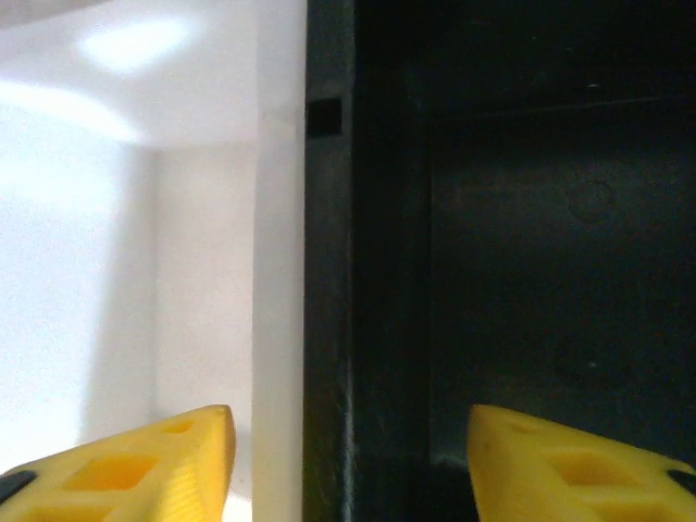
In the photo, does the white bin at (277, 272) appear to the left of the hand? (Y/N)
Y
